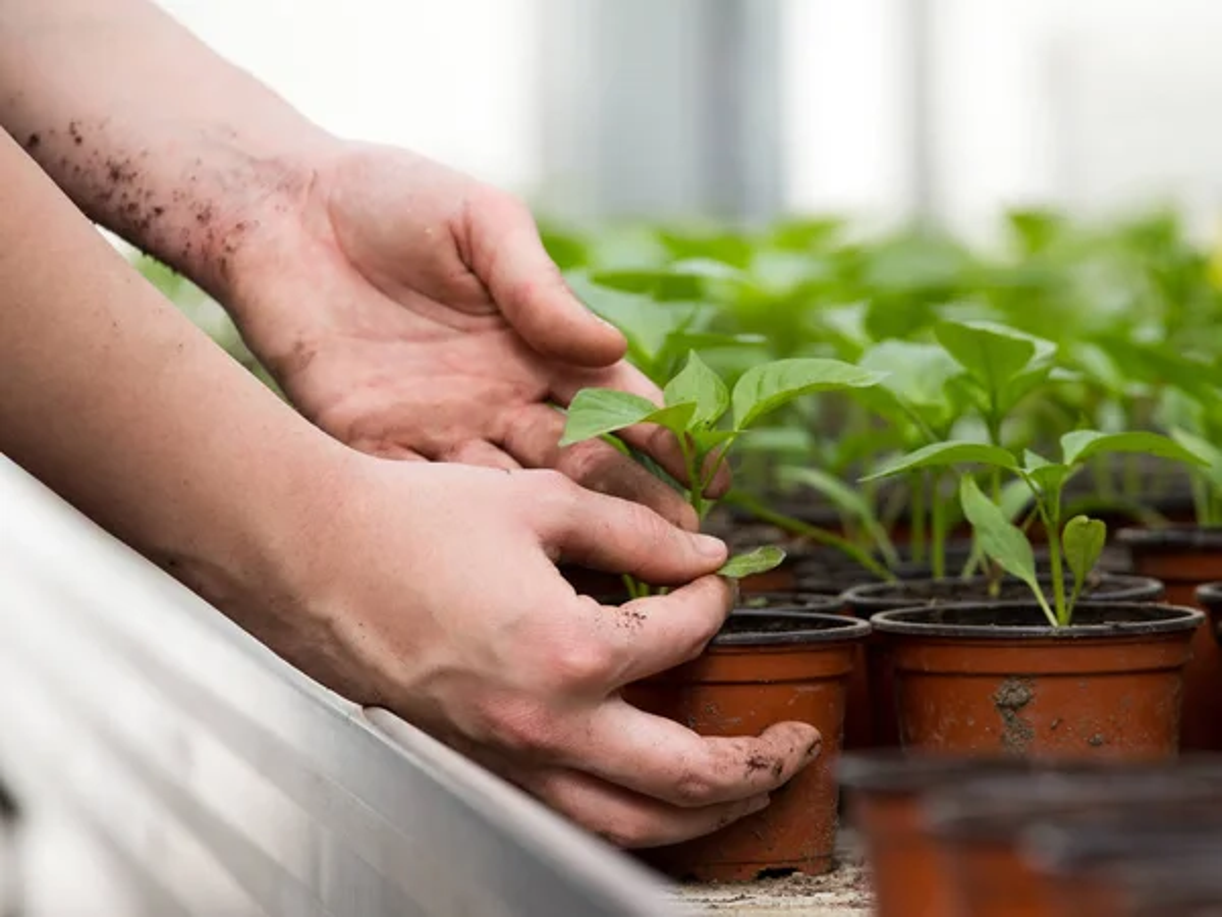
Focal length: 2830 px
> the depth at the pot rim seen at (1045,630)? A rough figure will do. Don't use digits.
seventy-eight centimetres
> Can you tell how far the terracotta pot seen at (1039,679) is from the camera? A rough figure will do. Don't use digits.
seventy-nine centimetres
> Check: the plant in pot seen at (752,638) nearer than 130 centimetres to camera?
yes
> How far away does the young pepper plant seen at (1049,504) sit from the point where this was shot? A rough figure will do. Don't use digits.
eighty-five centimetres
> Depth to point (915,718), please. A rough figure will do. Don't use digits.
eighty-one centimetres
